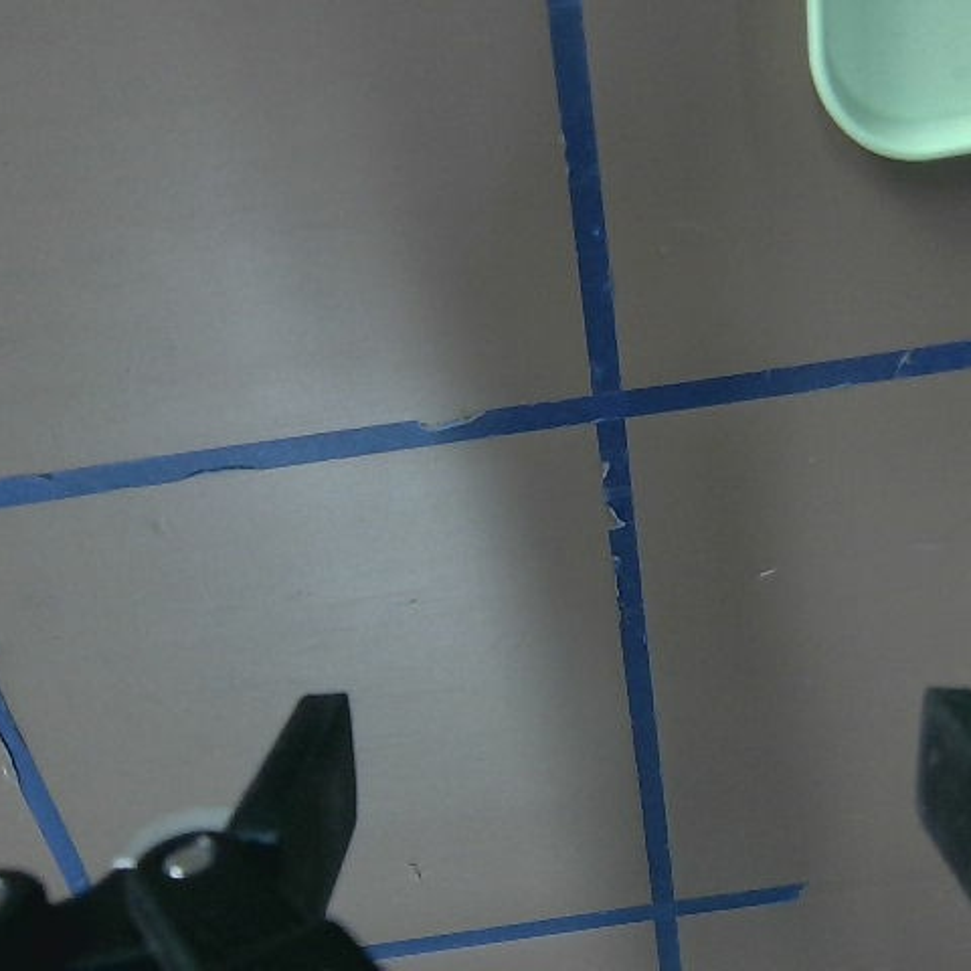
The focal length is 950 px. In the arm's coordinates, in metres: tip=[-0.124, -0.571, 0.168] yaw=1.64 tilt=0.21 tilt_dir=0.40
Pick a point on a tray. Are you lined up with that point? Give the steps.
Tray: at (925, 79)
Spot straight below the gripper: (575, 397)
Offset right in the picture ≈ 0.106 m
Offset up in the picture ≈ 0.096 m
Picture right, in the arm's axes = (cos(yaw), sin(yaw)) = (cos(1.64), sin(1.64)) = (-0.069, 0.998)
Picture up, in the arm's axes = (-sin(yaw), cos(yaw)) = (-0.998, -0.069)
Move = offset right · picture right + offset up · picture up = 0.106 · (-0.069, 0.998) + 0.096 · (-0.998, -0.069) = (-0.103, 0.099) m
New position = tip + move = (-0.124, -0.571) + (-0.103, 0.099) = (-0.227, -0.472) m
Distance to move = √((-0.103)² + 0.099²) = 0.143 m
Lined up (within 0.02 m)? 0.143 ≥ 0.02, so no
